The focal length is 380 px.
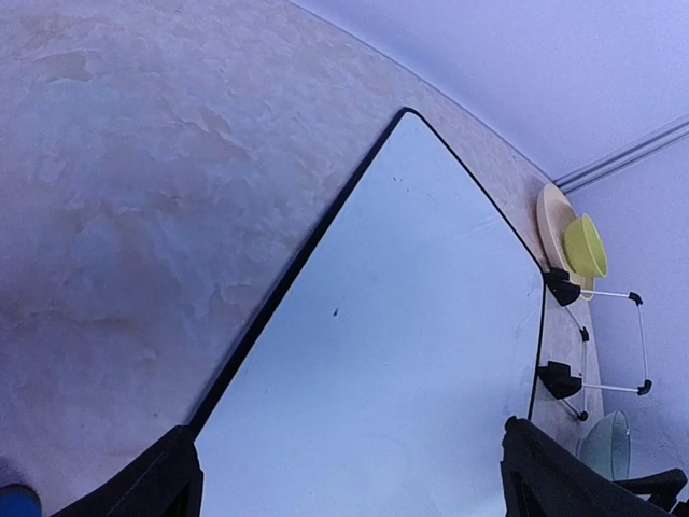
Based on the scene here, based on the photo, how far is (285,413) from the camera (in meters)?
0.200

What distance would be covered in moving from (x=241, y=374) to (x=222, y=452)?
44 mm

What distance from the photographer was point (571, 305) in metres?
0.525

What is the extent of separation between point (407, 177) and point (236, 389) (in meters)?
0.243

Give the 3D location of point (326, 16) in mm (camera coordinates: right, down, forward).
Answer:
(-22, -279, 377)

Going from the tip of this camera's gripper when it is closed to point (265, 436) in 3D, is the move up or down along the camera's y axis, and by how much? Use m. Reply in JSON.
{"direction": "down", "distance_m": 0.045}

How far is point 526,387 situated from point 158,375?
35.9cm

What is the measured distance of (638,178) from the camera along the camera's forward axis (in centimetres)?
60.9

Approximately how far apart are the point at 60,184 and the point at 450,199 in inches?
13.39

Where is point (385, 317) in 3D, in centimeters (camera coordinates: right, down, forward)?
(2.9, 4.1, 27.0)

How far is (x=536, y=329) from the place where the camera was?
1.373 feet

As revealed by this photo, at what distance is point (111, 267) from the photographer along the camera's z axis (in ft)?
0.549

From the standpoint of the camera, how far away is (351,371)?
0.236m

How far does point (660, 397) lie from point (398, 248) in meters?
0.624

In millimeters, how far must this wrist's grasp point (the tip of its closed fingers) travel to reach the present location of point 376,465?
155

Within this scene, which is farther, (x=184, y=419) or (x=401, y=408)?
(x=401, y=408)

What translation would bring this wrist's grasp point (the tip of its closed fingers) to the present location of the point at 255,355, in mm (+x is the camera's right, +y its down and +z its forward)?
(-51, 2, 107)

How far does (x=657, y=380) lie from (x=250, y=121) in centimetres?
76.2

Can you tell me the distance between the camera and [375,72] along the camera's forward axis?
1.252ft

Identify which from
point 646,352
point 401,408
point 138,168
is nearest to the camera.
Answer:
point 138,168

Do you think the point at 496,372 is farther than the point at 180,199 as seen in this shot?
Yes

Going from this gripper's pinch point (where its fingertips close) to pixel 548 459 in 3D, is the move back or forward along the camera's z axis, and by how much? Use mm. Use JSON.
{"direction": "back", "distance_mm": 25}

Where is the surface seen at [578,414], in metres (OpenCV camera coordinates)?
(0.325, 0.215, 0.432)

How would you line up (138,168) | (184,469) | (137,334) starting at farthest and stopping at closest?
(138,168) > (137,334) > (184,469)

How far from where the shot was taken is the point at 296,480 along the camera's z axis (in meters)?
0.188

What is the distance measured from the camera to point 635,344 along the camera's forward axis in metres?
0.564

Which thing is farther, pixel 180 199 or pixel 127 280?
pixel 180 199
